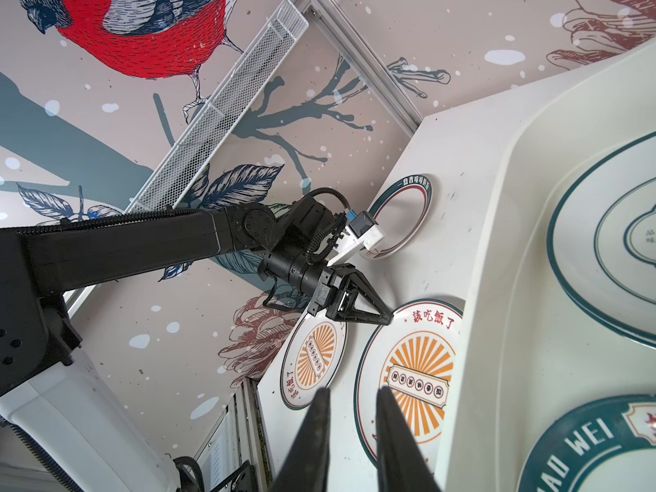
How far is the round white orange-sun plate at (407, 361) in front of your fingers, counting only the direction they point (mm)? 183
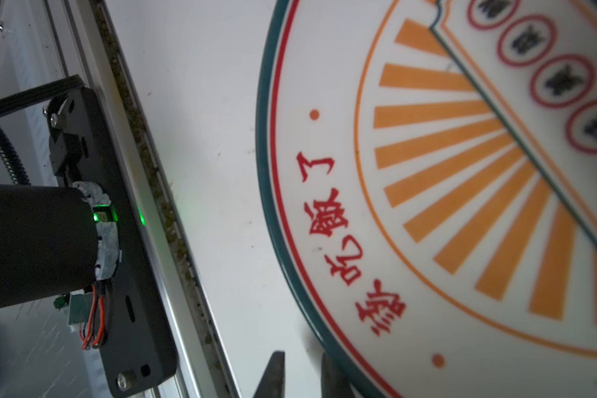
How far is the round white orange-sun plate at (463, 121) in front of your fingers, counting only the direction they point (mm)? 16
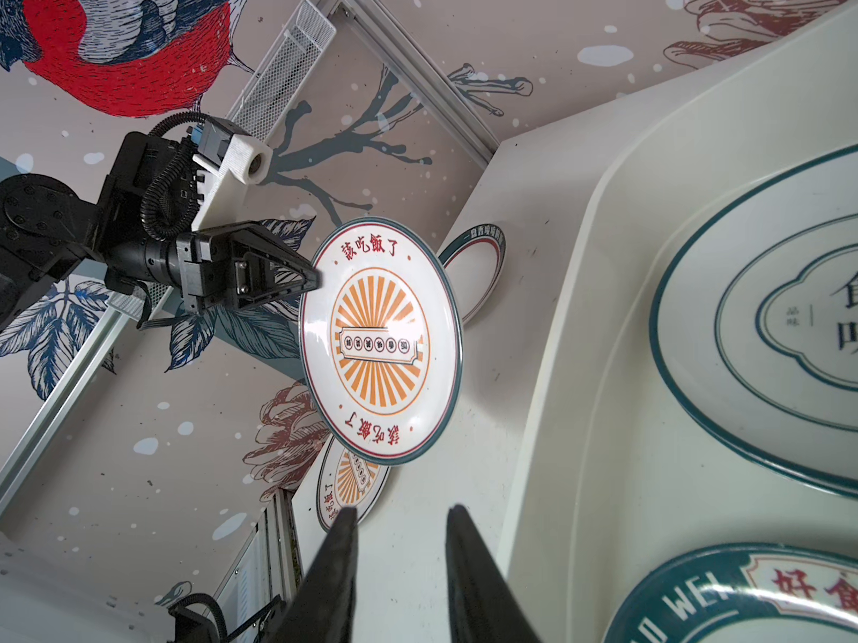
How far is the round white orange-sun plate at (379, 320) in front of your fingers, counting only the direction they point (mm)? 193
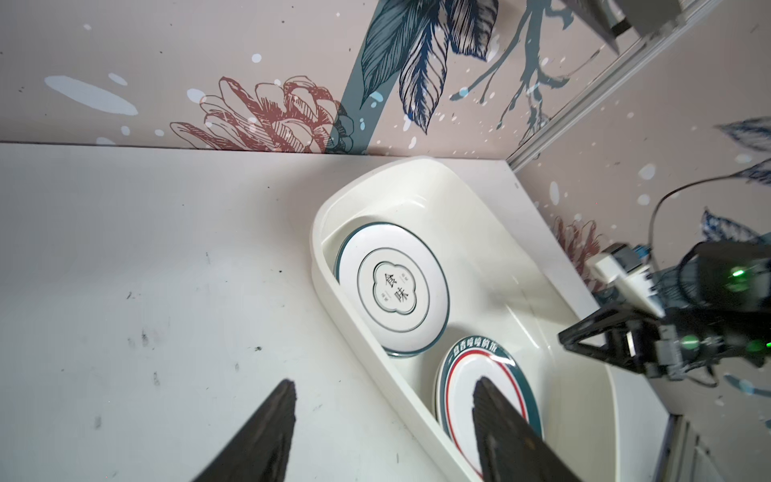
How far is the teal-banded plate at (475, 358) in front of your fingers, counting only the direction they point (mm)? 217
